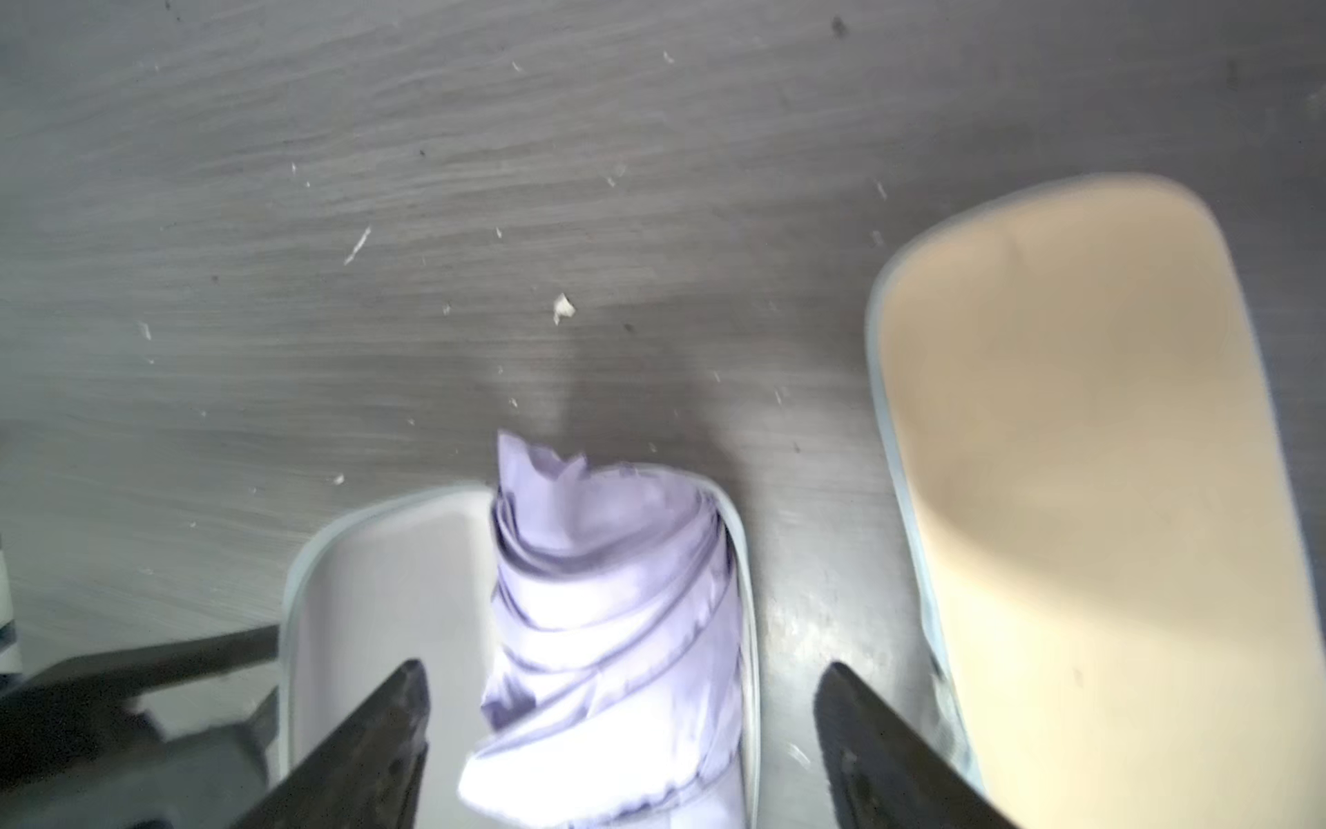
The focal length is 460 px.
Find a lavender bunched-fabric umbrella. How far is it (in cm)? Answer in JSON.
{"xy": [610, 703], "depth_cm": 12.8}
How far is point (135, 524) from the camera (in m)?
0.324
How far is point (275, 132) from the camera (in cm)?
24.3
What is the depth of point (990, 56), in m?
0.144
